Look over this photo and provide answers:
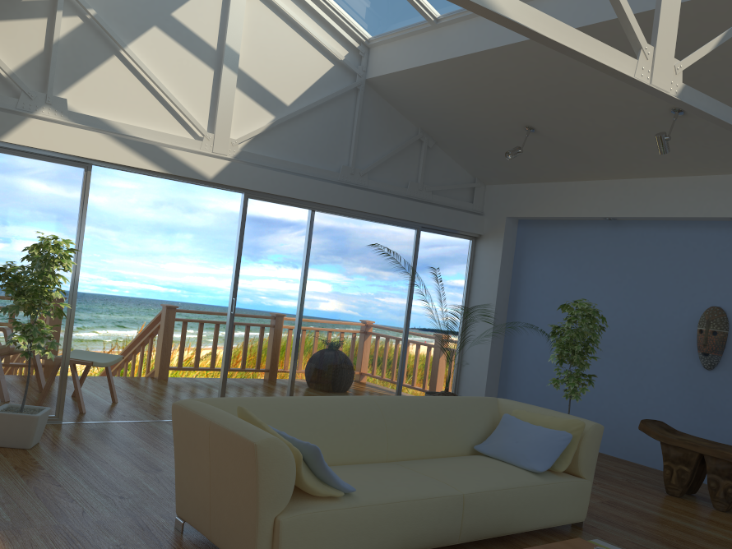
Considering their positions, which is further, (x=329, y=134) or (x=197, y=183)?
(x=329, y=134)

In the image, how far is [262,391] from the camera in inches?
257

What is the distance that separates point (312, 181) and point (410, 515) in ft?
12.6

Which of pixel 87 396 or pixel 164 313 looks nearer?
pixel 87 396

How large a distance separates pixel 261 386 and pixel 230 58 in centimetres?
284

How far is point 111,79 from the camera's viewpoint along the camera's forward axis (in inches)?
219

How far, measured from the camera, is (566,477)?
4.23 m

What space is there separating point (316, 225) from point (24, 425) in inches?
121

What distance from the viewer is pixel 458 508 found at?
3626mm

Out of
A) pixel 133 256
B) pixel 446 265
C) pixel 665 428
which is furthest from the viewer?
pixel 133 256

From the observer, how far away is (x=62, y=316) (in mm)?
4751

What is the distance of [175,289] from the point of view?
12553mm

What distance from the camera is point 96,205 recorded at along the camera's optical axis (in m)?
11.9

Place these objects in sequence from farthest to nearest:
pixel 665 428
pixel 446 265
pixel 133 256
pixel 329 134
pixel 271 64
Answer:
1. pixel 133 256
2. pixel 446 265
3. pixel 329 134
4. pixel 271 64
5. pixel 665 428

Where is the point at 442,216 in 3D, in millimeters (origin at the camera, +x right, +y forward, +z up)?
(794, 7626, 605)

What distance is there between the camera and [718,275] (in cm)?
614

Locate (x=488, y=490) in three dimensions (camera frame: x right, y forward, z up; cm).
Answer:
(64, 378, -112)

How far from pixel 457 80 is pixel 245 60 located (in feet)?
5.99

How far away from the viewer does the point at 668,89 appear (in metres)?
3.01

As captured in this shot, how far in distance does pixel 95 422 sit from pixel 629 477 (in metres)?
4.28

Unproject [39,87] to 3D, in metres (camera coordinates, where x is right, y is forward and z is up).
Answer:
(-2.35, 5.27, 1.35)

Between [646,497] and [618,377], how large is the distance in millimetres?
1612

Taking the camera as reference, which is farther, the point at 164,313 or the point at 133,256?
the point at 133,256
